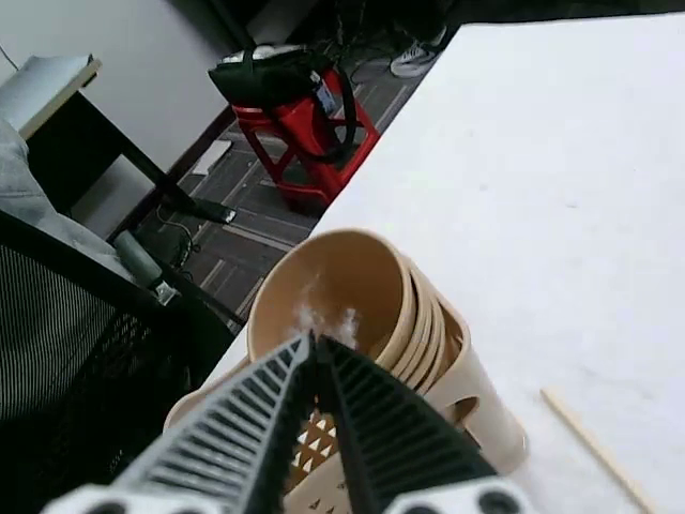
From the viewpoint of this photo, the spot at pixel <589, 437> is 29.8 cm away.
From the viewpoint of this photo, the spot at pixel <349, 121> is 155.5 cm away.
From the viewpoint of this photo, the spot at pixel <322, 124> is 148.7 cm away.
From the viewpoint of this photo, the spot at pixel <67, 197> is 169.9 cm away.
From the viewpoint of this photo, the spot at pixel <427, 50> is 197.1 cm away.
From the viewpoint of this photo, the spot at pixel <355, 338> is 25.1 cm away.
